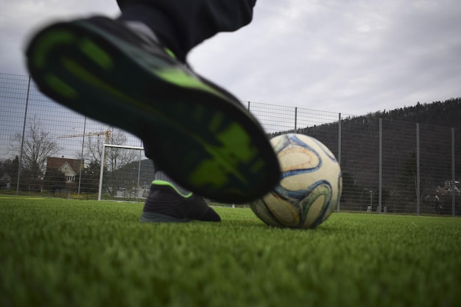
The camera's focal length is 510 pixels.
From end to end, how long is the soccer ball near 301,184? No need to be exact. 215mm
Depth to the soccer ball near 301,184, please. No need to be exact. 1180mm
